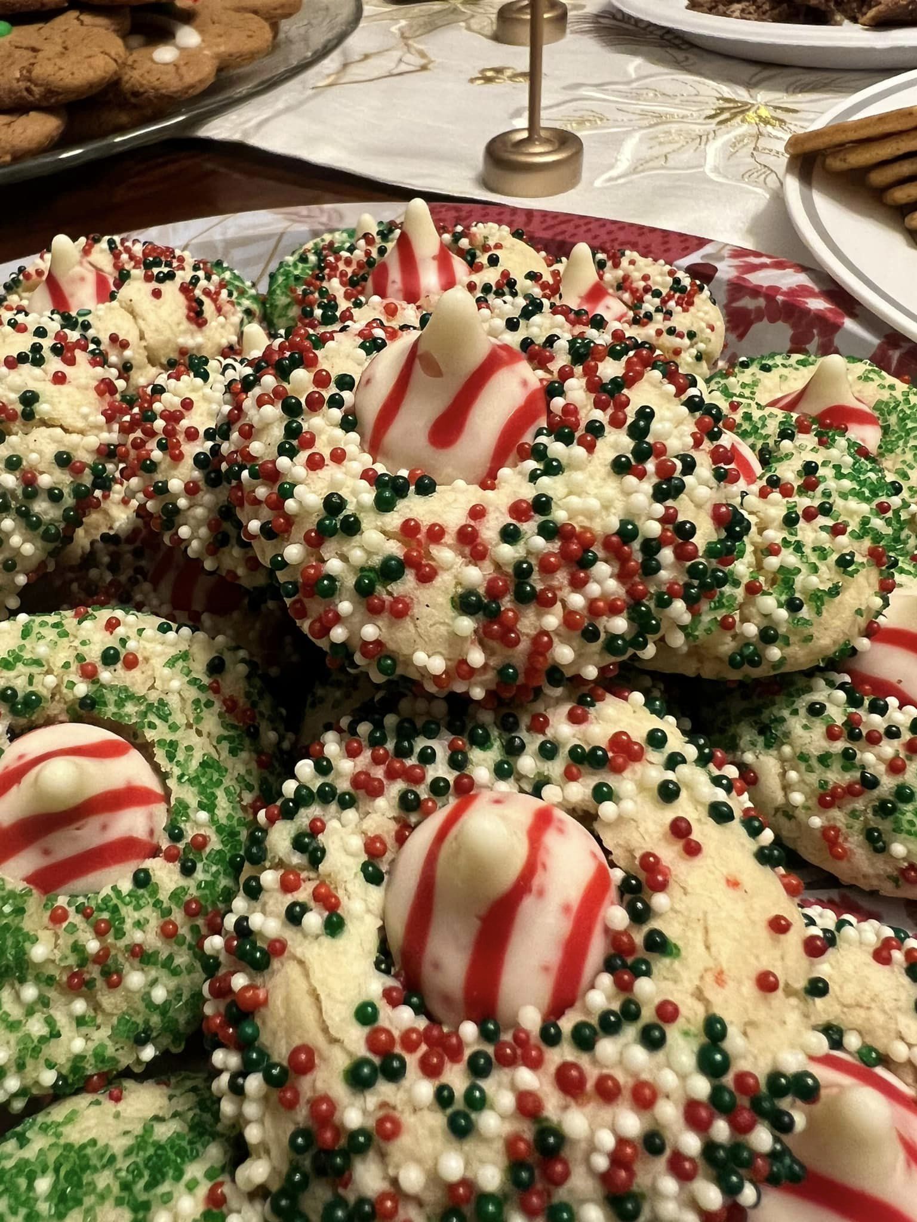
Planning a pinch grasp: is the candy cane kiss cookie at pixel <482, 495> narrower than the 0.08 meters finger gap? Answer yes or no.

yes

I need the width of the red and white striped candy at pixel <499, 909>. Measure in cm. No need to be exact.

2 centimeters

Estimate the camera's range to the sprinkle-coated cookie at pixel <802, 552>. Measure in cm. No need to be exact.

16 centimeters

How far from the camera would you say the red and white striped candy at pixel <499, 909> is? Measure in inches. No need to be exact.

5 inches

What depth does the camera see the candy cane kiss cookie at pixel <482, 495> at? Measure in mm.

149 millimeters

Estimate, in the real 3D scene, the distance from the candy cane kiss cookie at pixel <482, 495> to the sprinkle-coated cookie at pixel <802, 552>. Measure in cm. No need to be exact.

4 centimeters

